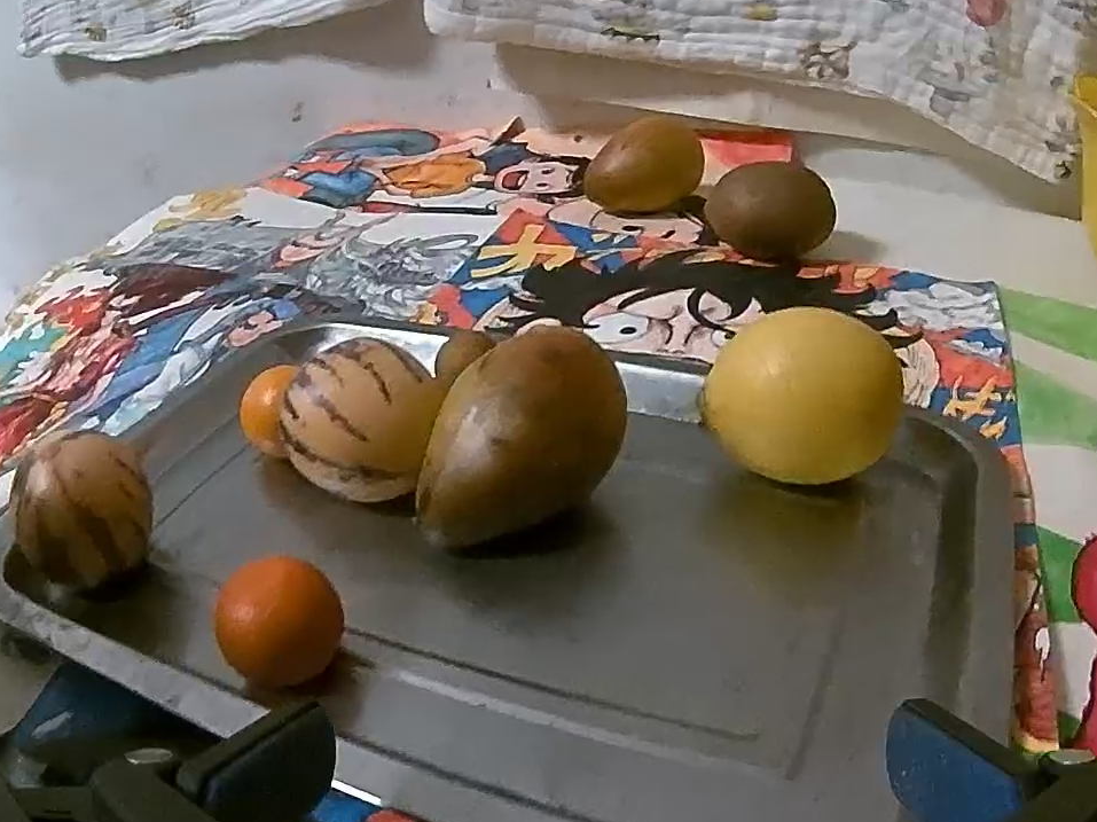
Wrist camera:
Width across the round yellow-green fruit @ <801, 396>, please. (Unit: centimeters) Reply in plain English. Just about 6.0 cm.
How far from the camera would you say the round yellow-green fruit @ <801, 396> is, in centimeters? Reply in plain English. Looks like 24.5 cm.
